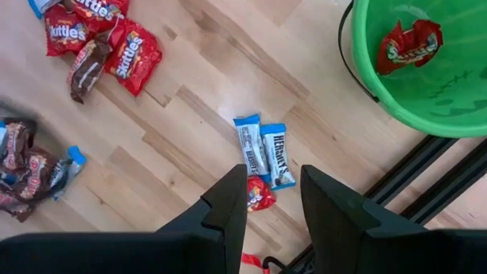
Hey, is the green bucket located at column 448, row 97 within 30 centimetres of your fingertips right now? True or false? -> True
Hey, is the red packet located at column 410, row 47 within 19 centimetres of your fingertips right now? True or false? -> False
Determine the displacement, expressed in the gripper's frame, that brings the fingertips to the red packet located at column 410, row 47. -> 16.4 centimetres to the right, 4.6 centimetres up, 21.5 centimetres forward
